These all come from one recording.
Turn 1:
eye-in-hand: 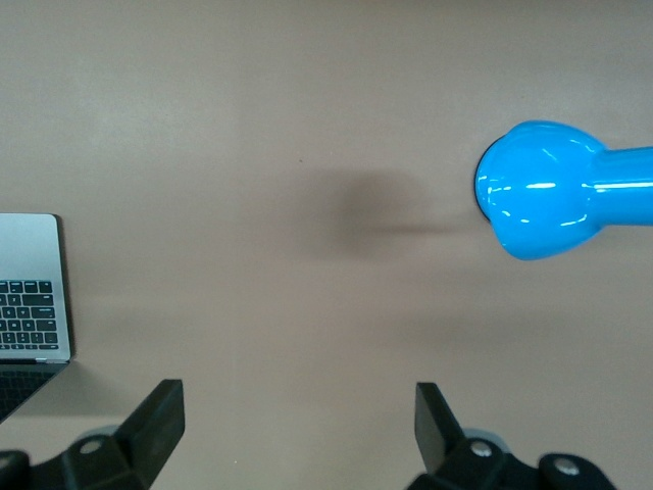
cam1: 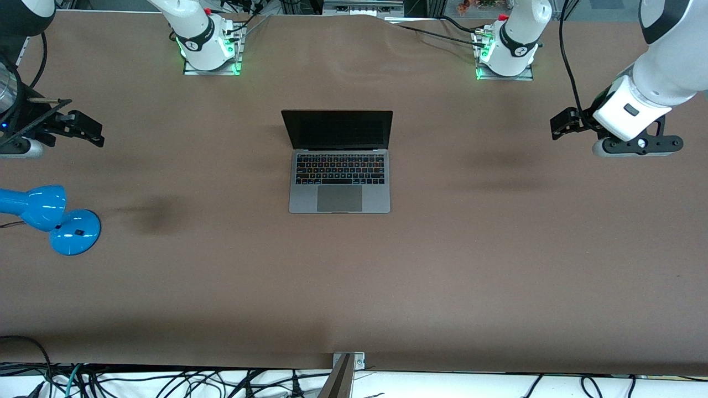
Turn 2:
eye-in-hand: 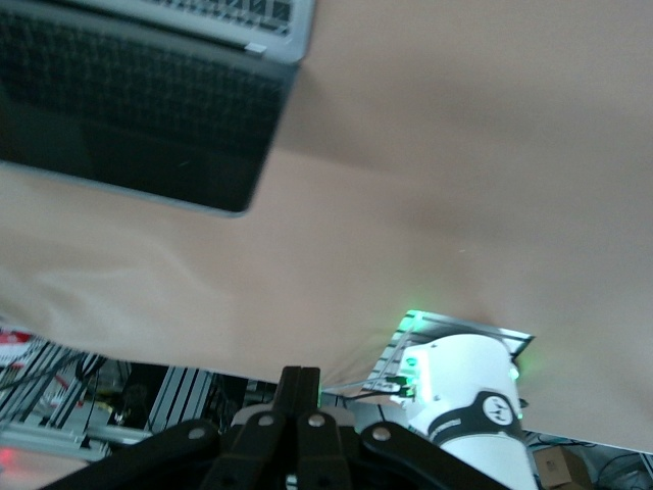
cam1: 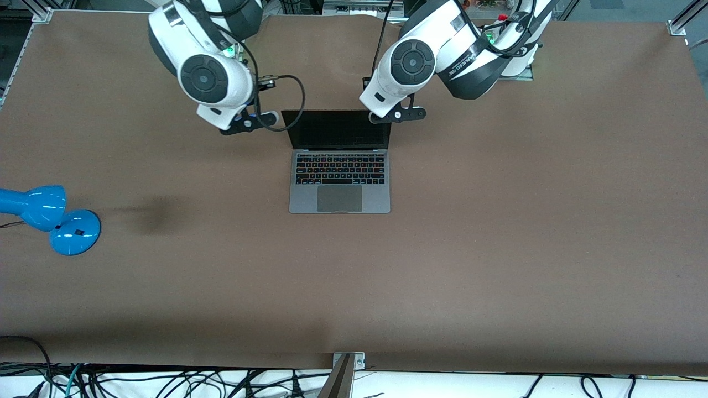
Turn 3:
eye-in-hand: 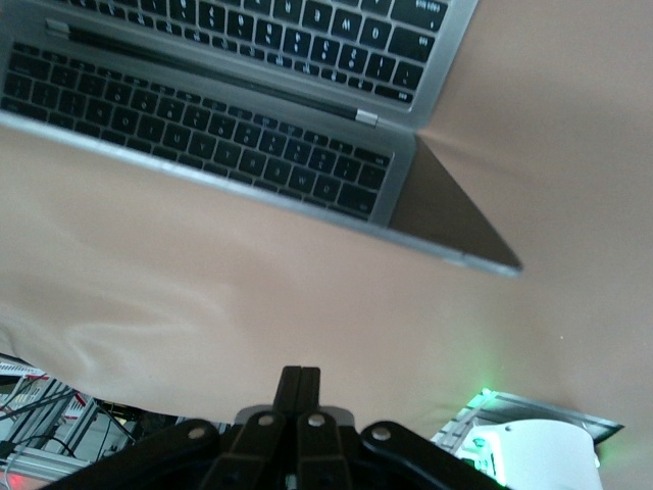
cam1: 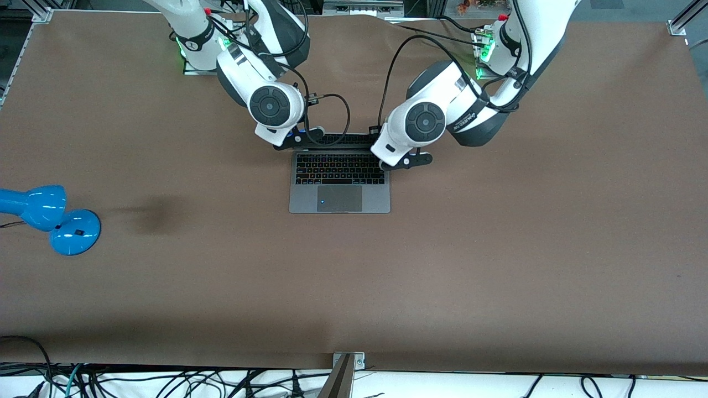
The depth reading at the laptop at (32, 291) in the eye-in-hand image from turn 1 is 53.9 centimeters.
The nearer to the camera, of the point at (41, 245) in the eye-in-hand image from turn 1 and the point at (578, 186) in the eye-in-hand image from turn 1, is the point at (578, 186) in the eye-in-hand image from turn 1.
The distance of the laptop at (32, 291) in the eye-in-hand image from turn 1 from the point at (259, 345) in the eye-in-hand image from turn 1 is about 32.1 centimeters.
